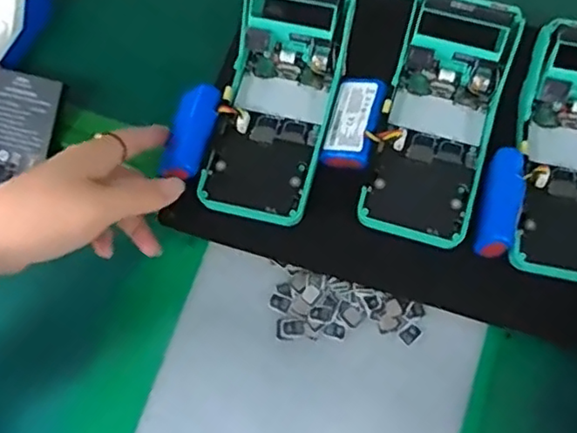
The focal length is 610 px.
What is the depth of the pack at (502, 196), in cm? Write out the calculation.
Endpoints: (512, 147), (488, 258)
Actual size ≈ 7.4 cm
Size in the image = √((512 - 488)² + (258 - 147)²) = 114 px
Depth = focal length × actual size / size in the image = 610 × 7.4 / 114 = 39.6 cm
